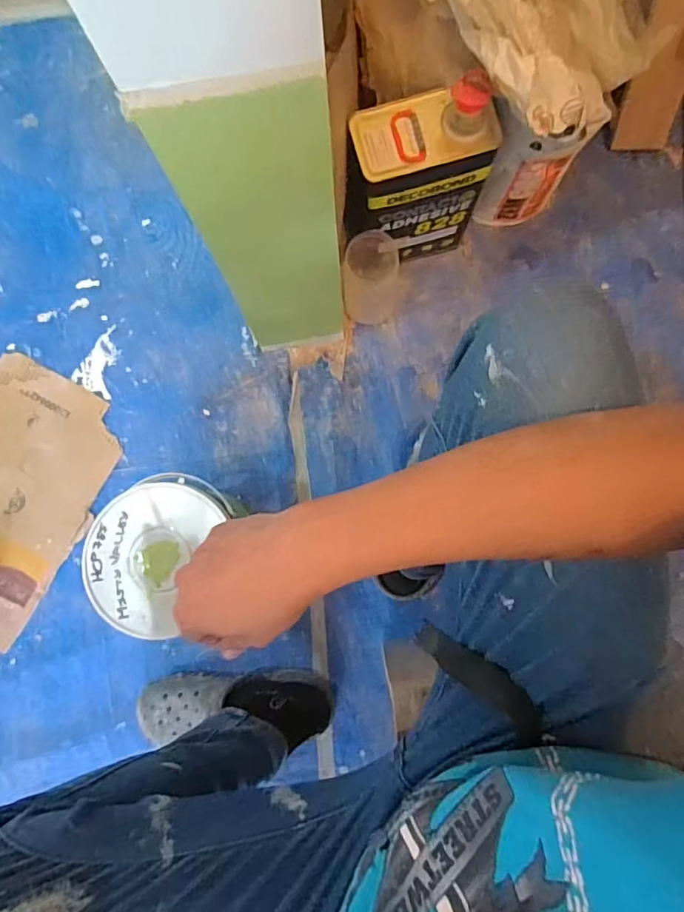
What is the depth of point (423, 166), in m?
0.67
